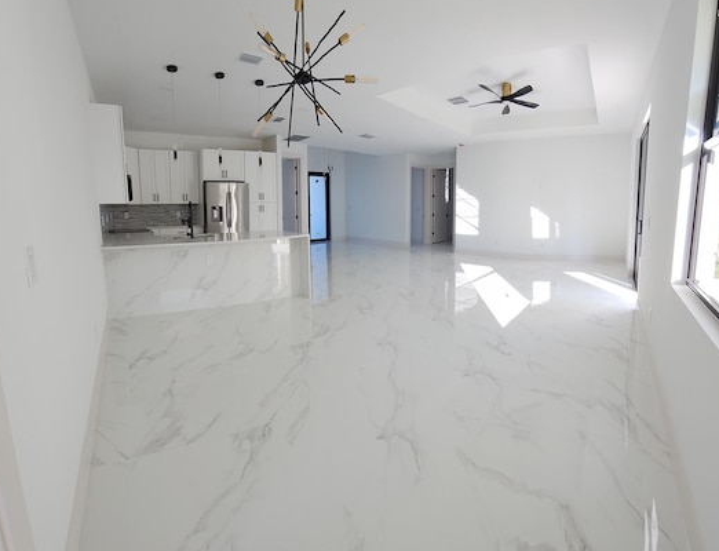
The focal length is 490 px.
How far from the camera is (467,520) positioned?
1926mm

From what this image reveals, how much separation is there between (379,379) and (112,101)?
6037 mm

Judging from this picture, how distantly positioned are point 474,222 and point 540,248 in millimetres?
1745

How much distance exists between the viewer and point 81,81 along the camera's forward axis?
4732 millimetres

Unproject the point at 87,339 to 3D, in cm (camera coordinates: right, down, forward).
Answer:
(-168, 40, 313)

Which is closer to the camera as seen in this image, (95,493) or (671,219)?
(95,493)

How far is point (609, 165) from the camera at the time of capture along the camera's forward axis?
9675 mm

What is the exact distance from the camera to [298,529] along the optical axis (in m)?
1.91

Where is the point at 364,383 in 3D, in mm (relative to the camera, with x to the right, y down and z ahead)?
(38, 764, 3435)

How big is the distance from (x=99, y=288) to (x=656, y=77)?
5531mm

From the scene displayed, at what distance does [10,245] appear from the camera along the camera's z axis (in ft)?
5.11

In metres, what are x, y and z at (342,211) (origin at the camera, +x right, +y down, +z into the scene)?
(-0.49, -1.90, 14.88)

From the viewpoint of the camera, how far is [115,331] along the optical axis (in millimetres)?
4843

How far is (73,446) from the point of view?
216 cm

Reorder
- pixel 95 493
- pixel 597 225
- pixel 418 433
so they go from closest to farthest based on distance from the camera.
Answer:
1. pixel 95 493
2. pixel 418 433
3. pixel 597 225

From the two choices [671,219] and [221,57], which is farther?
[221,57]

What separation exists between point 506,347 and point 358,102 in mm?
4492

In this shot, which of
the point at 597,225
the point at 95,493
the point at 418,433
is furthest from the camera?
the point at 597,225

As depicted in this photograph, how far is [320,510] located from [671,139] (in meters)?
3.31

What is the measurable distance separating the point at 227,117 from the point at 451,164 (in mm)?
6883

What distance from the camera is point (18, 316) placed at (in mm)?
1538

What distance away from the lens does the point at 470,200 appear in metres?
11.6

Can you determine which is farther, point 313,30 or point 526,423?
point 313,30
